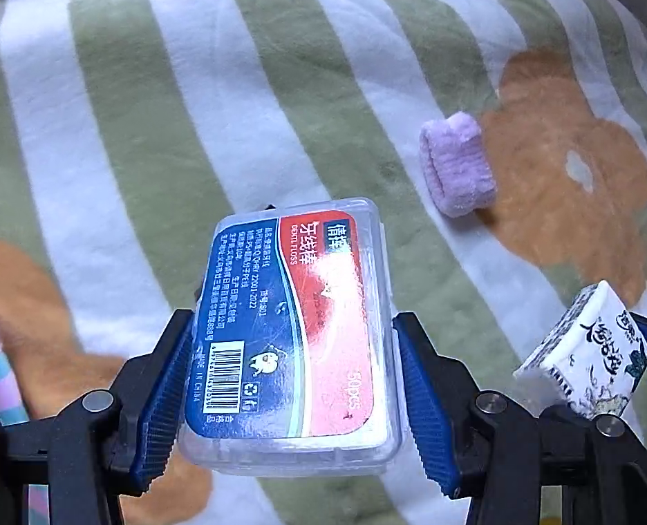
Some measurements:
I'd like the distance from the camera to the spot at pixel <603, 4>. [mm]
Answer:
398 millimeters
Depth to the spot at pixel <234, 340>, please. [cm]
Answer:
10.9 centimeters
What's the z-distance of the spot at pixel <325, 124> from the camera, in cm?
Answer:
32.6 centimeters
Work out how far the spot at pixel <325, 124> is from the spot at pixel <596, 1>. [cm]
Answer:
42.9 centimeters
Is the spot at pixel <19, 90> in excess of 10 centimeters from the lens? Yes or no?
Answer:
yes
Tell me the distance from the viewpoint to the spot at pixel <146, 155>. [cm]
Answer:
28.7 centimeters
